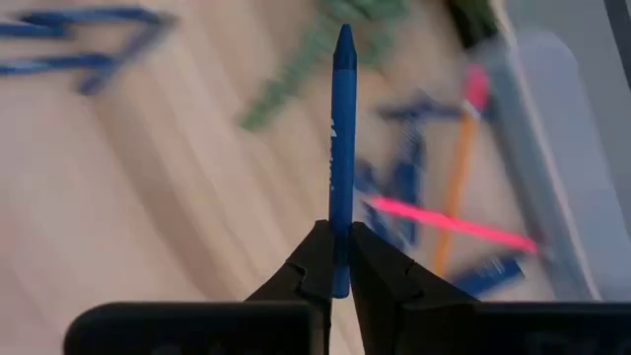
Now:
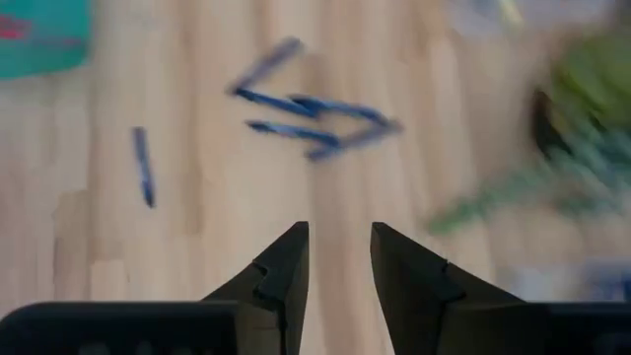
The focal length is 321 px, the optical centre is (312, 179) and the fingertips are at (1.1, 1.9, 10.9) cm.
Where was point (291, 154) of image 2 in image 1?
[55, 91]
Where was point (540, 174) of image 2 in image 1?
[325, 29]
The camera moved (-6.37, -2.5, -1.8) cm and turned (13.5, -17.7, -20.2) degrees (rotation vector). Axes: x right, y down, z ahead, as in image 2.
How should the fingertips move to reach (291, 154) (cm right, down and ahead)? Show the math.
Same point in image 1: (55, 91)
Lens distortion: small
Without the rotation = (55, 91) rotated by (-13.5, 17.7, 20.2) degrees = (219, 124)
Shift in x = 219 − 291 = -72 px
Pixels from centre = 219 − 312 = -93 px
Depth = (focal length × move right − pixels from centre × move ahead) ÷ shift = (321 × (-6.37) − (-93) × (-1.8)) ÷ (-72) = (-2044.77 − 167.4) ÷ (-72) = -2212.17 ÷ (-72) = 30.7 cm
Right of the camera = (x − centre x) × depth ÷ focal length = (291 − 312) × 30.7 ÷ 321 = -2.0 cm
Down from the camera = (y − centre y) × depth ÷ focal length = (154 − 179) × 30.7 ÷ 321 = -2.4 cm
Offset = (right, down, depth) − fingertips = (-2.0, -2.4, 30.7) − (1.1, 1.9, 10.9) = (-3.1, -4.3, 19.8) cm
Is that point where the fingertips would close? no
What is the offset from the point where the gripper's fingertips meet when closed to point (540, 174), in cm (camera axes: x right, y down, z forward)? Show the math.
Same point in image 1: (325, 29)
Lens distortion: small
Without the rotation = (325, 29) rotated by (-13.5, 17.7, 20.2) degrees = (462, 135)
Shift in x = 462 − 540 = -78 px
Pixels from centre = 462 − 312 = 150 px
Depth = (focal length × move right − pixels from centre × move ahead) ÷ shift = (321 × (-6.37) − 150 × (-1.8)) ÷ (-78) = (-2044.77 − (-270)) ÷ (-78) = -1774.77 ÷ (-78) = 22.8 cm
Right of the camera ≈ 16.4 cm
Down from the camera ≈ -0.4 cm
Offset = (right, down, depth) − fingertips = (16.4, -0.4, 22.8) − (1.1, 1.9, 10.9) = (15.3, -2.3, 11.9) cm
Is that point where the fingertips would close? no
